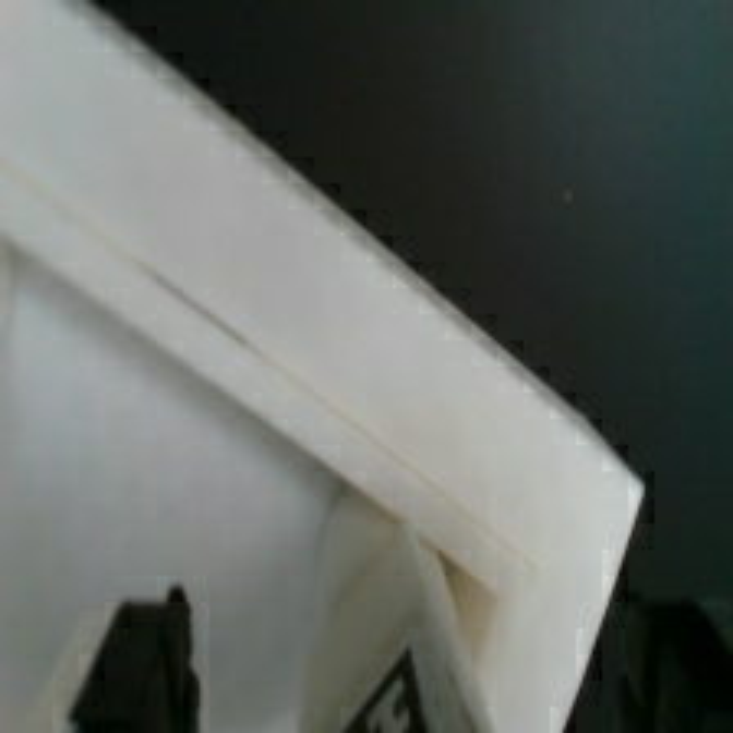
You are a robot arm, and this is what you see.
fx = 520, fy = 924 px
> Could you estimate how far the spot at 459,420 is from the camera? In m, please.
Approx. 0.111 m
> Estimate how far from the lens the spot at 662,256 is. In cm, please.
Approx. 14.3 cm
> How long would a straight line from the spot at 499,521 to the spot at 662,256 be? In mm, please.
Approx. 69 mm
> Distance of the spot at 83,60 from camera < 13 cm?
Yep
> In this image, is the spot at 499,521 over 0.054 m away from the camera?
Yep
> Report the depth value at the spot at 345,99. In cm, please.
Approx. 12.6 cm
